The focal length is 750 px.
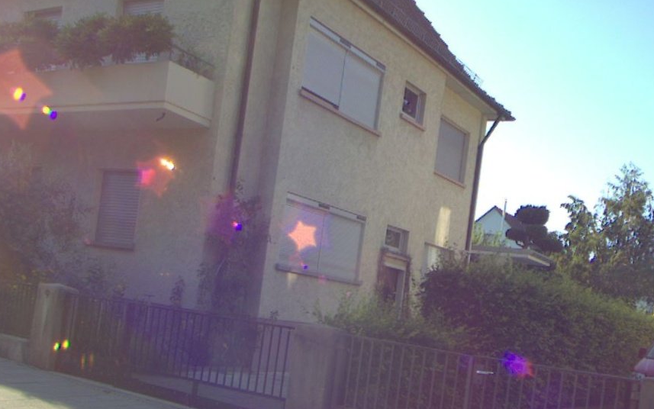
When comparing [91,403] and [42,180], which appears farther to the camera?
[42,180]

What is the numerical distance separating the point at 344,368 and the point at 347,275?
26.4ft

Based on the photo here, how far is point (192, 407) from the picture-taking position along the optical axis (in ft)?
27.4

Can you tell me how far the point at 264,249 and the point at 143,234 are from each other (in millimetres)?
2148

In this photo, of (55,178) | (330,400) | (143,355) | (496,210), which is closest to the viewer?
(330,400)

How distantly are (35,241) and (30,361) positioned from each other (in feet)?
10.2

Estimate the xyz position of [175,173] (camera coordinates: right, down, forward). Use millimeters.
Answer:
(-2586, -486, 13396)

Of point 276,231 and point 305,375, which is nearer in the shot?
point 305,375

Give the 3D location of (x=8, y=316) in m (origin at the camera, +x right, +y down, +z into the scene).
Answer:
(-4.75, 1.63, 11.46)

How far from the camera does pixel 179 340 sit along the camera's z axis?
38.5 ft

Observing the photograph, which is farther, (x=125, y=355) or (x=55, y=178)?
(x=55, y=178)

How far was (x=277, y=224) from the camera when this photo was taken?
1360 centimetres

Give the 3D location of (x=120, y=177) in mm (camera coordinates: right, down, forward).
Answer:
(-3823, -442, 14466)

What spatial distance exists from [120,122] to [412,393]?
7949 millimetres

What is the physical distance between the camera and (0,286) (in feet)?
38.2

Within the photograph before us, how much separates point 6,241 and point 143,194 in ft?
8.20

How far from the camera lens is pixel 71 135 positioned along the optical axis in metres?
15.2

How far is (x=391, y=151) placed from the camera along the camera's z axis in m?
16.7

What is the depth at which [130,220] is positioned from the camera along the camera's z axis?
1407cm

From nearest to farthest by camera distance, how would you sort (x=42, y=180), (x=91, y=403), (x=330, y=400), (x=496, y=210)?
(x=330, y=400) < (x=91, y=403) < (x=42, y=180) < (x=496, y=210)

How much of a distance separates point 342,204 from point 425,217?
3.46 metres

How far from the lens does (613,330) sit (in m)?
14.5

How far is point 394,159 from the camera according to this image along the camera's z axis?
663 inches
